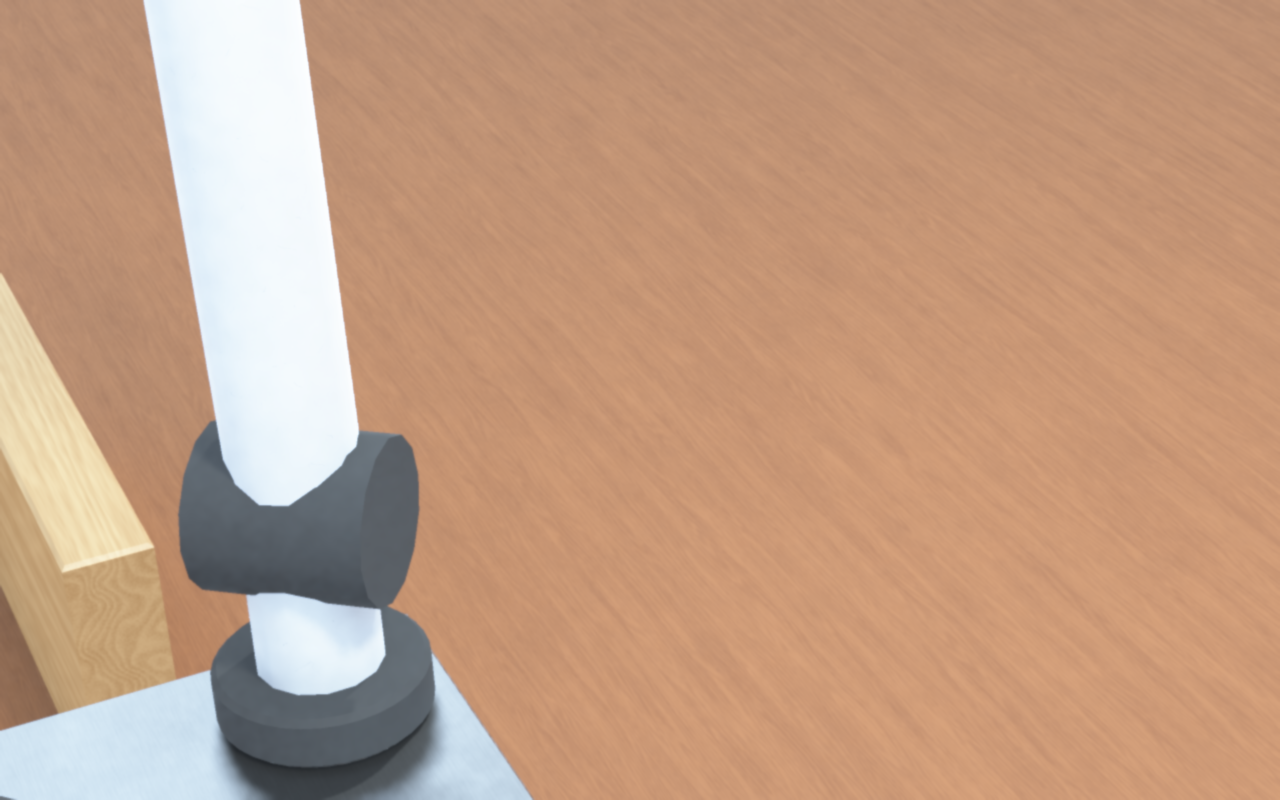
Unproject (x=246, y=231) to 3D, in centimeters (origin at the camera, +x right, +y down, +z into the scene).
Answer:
(-20.6, -8.8, 139.7)

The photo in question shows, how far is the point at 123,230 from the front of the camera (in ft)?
11.757

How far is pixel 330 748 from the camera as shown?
5.070ft

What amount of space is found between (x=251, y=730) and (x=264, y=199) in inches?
13.35

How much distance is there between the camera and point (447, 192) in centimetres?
363.9

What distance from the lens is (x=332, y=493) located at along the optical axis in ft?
4.876

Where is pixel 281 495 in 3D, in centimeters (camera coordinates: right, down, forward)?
(-20.0, 5.3, 148.8)

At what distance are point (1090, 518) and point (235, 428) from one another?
1560 millimetres

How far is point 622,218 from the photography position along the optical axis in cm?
354.4

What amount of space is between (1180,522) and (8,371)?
1.231 meters

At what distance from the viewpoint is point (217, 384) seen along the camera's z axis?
1466 mm

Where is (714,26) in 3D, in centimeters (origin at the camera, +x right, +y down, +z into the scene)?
(11.5, -57.6, 410.8)

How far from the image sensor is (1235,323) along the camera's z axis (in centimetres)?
321.7

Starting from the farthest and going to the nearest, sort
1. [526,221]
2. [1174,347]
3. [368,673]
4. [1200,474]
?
[526,221] → [1174,347] → [1200,474] → [368,673]

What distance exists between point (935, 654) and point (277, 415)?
132.0 centimetres

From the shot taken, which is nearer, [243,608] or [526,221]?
[243,608]

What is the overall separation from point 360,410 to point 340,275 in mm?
354

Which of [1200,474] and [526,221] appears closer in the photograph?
[1200,474]

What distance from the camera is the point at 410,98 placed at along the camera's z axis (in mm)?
3922

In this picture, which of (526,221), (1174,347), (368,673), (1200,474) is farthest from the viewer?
(526,221)

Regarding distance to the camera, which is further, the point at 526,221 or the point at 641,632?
the point at 526,221

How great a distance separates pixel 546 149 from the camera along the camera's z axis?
374.5cm

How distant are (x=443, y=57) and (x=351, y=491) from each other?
2634mm
